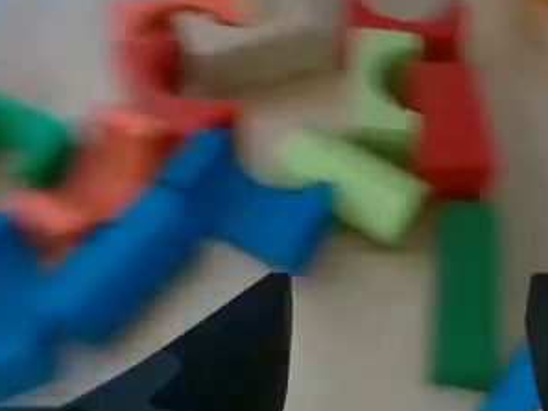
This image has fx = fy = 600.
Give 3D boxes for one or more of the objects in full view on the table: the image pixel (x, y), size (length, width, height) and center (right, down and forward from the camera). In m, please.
1. blue rectangular block: [117, 270], [0.061, 0.028, 0.028], [-0.054, 0.025, 0.230] m
2. red rectangular block: [454, 153], [0.061, 0.032, 0.030], [0.074, -0.029, 0.259] m
3. light green block: [377, 58], [0.063, 0.032, 0.031], [0.049, -0.045, 0.270] m

